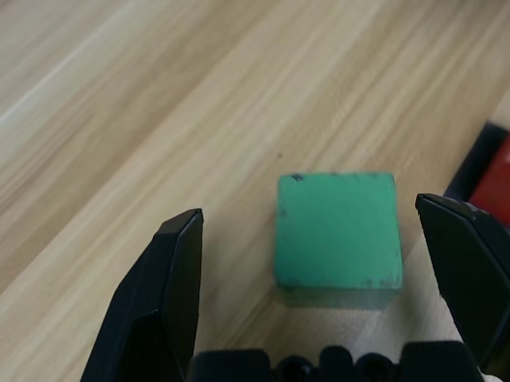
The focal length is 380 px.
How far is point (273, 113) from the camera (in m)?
0.197
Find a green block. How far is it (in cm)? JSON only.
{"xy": [338, 254], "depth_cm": 12.3}
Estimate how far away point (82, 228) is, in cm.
17.8
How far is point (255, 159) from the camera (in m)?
0.187
